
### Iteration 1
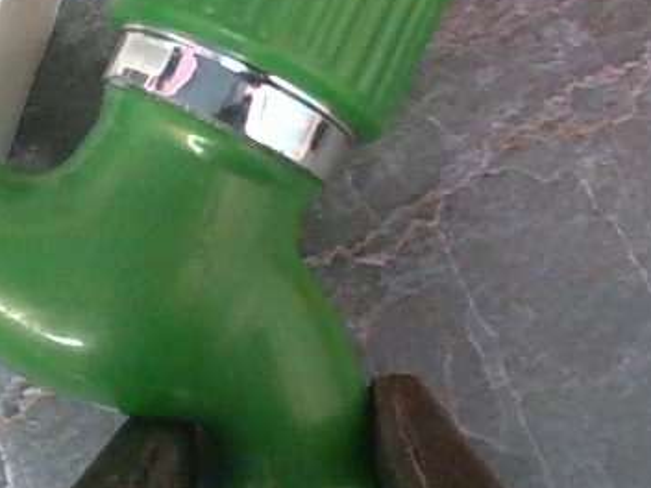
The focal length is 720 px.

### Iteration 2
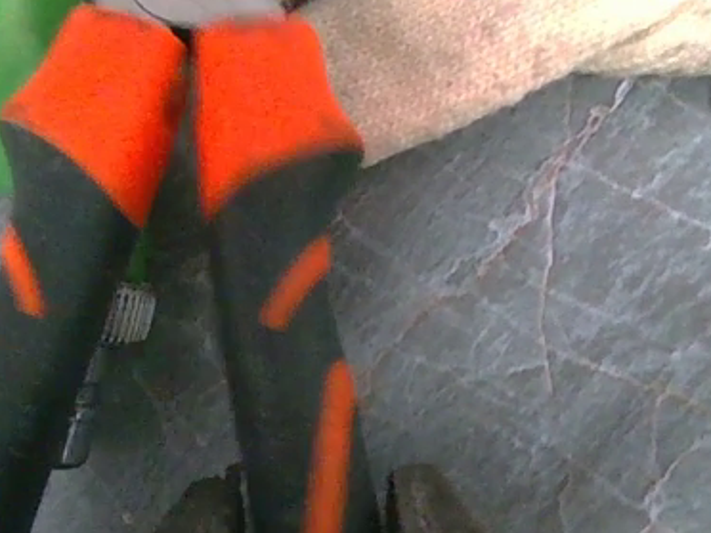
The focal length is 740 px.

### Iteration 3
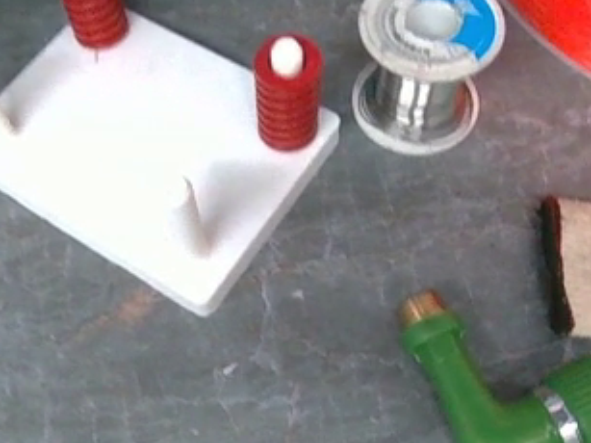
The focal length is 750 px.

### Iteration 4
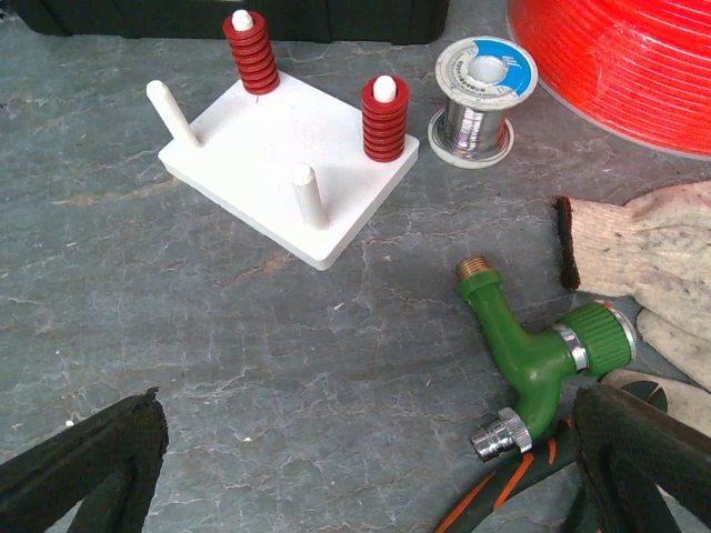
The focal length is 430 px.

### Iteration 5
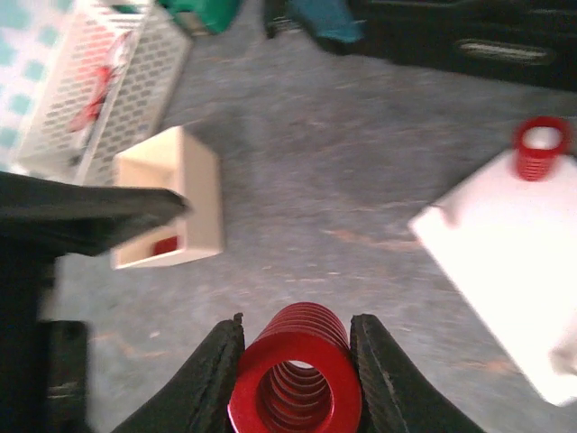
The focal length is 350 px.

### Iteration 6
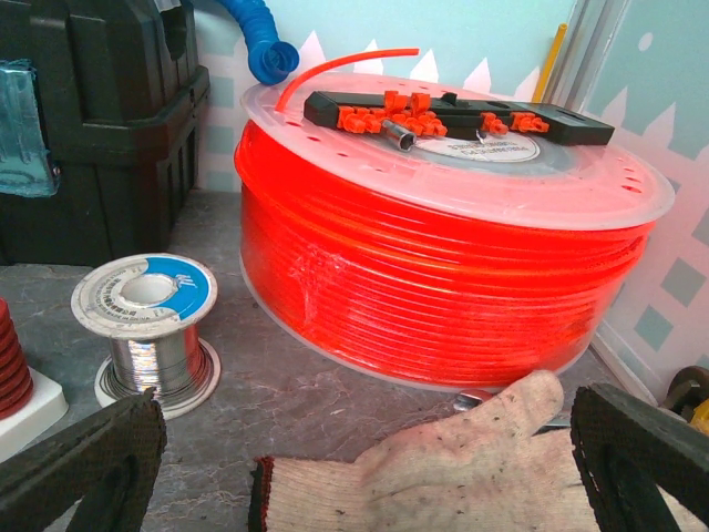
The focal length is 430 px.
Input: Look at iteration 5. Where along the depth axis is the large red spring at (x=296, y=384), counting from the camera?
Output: 3.9 inches
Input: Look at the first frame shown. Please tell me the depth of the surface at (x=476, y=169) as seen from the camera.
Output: 4.1 inches
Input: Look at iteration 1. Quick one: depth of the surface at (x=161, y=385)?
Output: 2.9 inches
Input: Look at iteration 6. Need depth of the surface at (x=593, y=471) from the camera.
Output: 3.4 inches
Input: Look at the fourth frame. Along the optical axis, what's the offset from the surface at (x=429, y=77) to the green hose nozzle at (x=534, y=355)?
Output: -5.0 inches
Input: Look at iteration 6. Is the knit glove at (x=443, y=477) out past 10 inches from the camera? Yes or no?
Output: no
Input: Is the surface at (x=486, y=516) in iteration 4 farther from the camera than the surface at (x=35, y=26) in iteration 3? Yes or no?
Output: no
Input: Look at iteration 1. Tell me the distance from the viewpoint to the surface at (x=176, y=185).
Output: 2.9 inches
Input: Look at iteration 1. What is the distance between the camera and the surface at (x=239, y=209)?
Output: 2.9 inches
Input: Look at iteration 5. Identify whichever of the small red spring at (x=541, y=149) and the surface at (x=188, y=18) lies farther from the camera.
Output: the surface at (x=188, y=18)
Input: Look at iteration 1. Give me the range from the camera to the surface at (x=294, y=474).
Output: 3.0 inches
